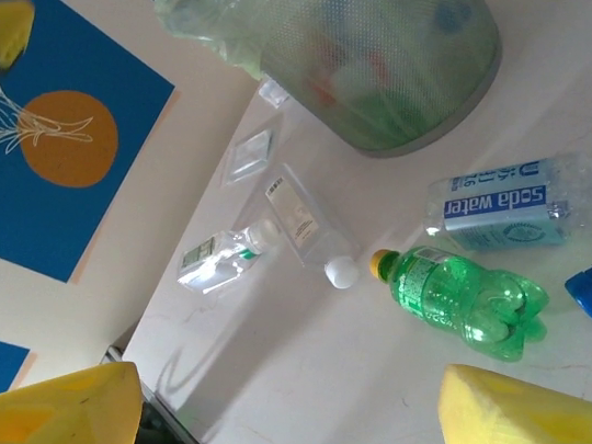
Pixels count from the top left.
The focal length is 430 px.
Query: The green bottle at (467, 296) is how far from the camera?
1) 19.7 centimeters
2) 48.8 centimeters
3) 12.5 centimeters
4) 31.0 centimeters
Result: 4
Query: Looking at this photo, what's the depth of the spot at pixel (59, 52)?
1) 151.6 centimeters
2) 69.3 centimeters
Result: 2
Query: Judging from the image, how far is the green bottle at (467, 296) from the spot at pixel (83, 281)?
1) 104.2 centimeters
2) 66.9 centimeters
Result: 2
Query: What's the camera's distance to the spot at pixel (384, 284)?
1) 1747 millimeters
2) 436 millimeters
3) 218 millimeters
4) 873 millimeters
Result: 2
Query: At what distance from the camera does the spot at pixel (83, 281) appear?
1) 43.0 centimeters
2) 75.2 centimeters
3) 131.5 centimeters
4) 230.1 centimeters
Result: 2
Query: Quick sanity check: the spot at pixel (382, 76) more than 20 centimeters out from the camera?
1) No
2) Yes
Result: 2
